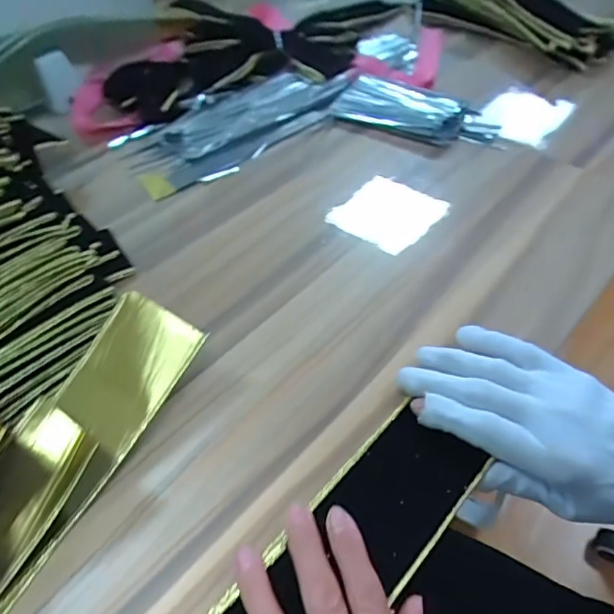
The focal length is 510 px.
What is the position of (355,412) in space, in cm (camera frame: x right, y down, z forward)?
(3.1, 6.7, 32.4)

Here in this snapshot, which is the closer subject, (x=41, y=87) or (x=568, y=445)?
(x=568, y=445)

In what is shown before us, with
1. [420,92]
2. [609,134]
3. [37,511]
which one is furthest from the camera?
[420,92]

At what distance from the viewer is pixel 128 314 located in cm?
32.5

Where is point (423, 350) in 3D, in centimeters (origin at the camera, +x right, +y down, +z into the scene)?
(7.5, 2.8, 33.3)

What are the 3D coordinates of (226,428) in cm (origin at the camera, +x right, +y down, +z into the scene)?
(-5.0, 7.6, 32.3)

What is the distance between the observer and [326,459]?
12.06 inches

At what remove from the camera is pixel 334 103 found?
1.869 ft

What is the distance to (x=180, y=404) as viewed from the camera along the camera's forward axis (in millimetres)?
332

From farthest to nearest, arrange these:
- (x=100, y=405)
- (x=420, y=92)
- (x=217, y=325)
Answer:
(x=420, y=92) → (x=217, y=325) → (x=100, y=405)

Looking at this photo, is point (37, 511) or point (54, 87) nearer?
point (37, 511)

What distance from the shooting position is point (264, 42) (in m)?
0.72

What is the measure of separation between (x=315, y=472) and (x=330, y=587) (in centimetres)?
7.3

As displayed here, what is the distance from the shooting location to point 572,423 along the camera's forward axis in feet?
0.93

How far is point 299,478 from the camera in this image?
0.983 feet

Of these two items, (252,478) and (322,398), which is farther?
(322,398)

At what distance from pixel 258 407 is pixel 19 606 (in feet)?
0.53

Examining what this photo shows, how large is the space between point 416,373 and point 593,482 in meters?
0.11

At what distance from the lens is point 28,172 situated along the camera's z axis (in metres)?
0.42

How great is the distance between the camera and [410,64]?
66.7 cm

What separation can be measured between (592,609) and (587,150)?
41.8 centimetres

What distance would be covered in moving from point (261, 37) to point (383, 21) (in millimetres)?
179

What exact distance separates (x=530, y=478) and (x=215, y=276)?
25.2 centimetres
